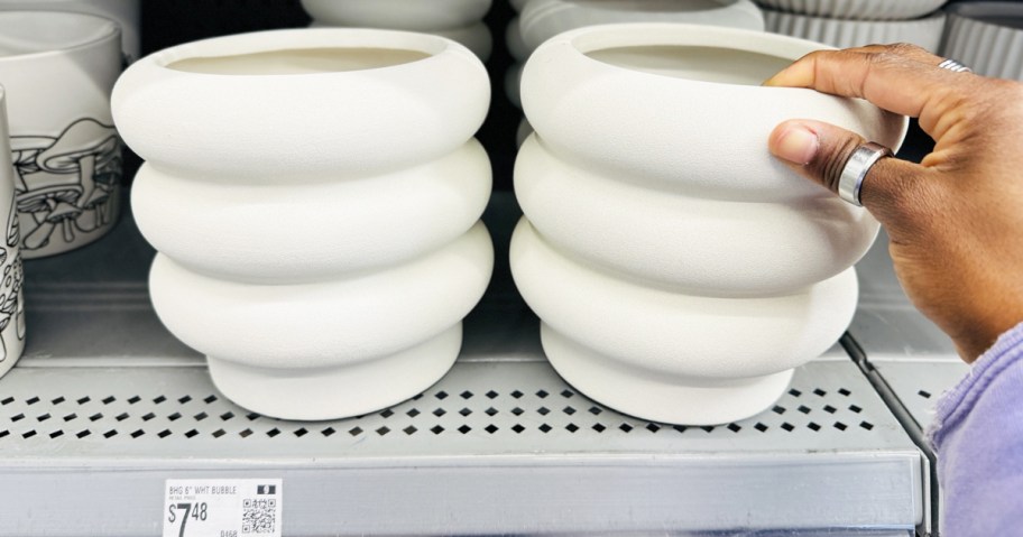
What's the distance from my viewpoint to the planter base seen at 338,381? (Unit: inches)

21.4 inches

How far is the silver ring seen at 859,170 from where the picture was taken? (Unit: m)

0.460 metres

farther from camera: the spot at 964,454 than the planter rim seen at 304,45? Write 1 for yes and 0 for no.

0

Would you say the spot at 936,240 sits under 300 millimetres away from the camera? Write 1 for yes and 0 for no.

0

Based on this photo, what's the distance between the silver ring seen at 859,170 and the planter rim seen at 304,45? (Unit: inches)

10.6 inches

